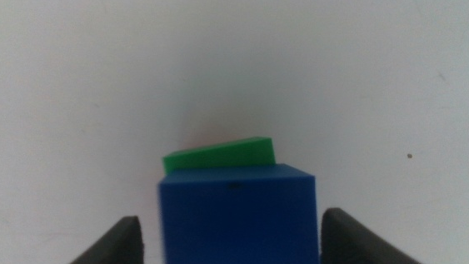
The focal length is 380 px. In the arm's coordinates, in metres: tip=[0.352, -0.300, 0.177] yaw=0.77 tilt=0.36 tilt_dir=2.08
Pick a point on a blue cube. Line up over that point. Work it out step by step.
Blue cube: pixel (239, 236)
Going straight down, the gripper lands at: (235, 243)
Gap right in the picture ≈ 0.001 m
Gap up in the picture ≈ 0.004 m
Picture right, in the arm's axes = (cos(yaw), sin(yaw)) = (cos(0.77), sin(0.77)) = (0.718, 0.696)
Picture up, in the arm's axes = (-sin(yaw), cos(yaw)) = (-0.696, 0.718)
Move = gap right × picture right + gap up × picture up = 0.001 × (0.718, 0.696) + 0.004 × (-0.696, 0.718) = (-0.002, 0.004) m
New position = tip + move = (0.352, -0.300) + (-0.002, 0.004) = (0.350, -0.296) m
Distance to move = √((-0.002)² + 0.004²) = 0.004 m
Lined up before moving (within 0.02 m)? 0.004 < 0.02, so yes
